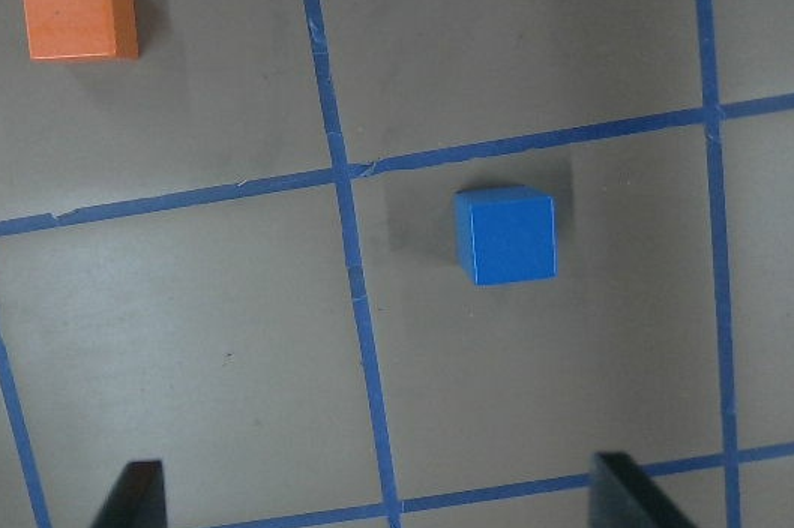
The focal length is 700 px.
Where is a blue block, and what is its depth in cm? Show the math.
Position in the image: (506, 224)
Edge pixels: (503, 188), (509, 283)
Apparent size = sqrt((509 - 503)^2 + (283 - 188)^2) = 95 px
Actual size: about 5.8 cm
Depth = focal length * actual size / apparent size = 700 * 5.8 / 95 = 42.7 cm
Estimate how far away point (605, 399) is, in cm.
47.6
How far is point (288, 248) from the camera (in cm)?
45.9
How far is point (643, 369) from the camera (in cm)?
47.2
